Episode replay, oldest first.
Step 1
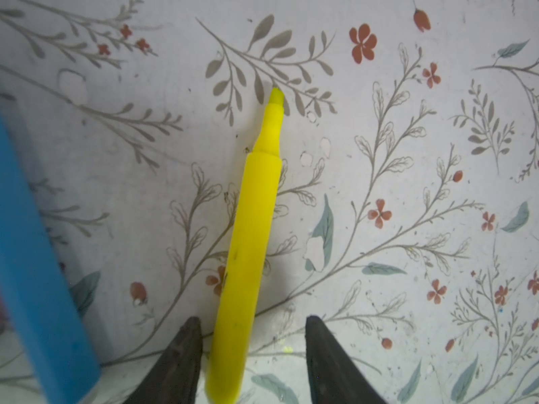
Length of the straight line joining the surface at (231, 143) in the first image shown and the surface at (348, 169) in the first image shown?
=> 5.9 centimetres or so.
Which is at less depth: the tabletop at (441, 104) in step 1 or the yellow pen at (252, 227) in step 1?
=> The yellow pen is nearer the lens.
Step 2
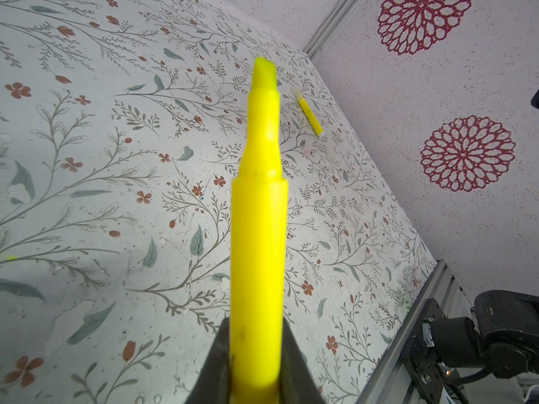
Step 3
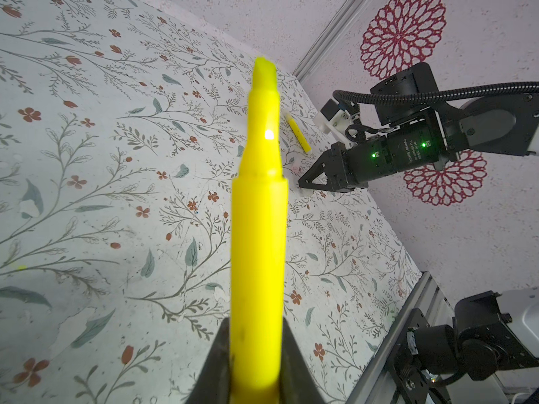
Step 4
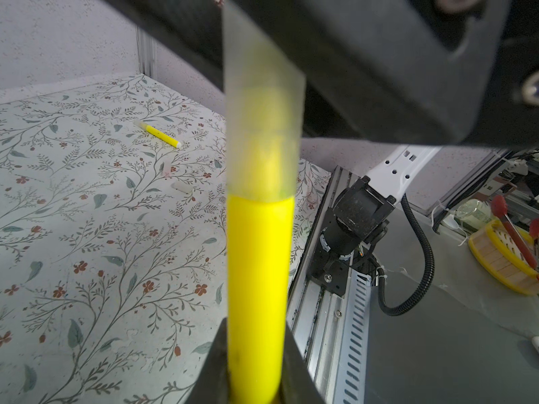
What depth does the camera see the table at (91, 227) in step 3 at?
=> It's 19.4 centimetres away.
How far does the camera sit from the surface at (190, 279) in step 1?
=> 9.3 centimetres or so.
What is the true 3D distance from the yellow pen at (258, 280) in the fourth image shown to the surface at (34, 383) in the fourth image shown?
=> Roughly 32.9 centimetres in a straight line.
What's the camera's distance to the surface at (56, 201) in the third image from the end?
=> The surface at (56, 201) in the third image from the end sits about 16.9 centimetres away.
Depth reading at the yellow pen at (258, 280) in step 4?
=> Maybe 5.4 centimetres.
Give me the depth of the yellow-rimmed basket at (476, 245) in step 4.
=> 60.7 centimetres from the camera.
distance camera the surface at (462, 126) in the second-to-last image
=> 26.6 centimetres, roughly.
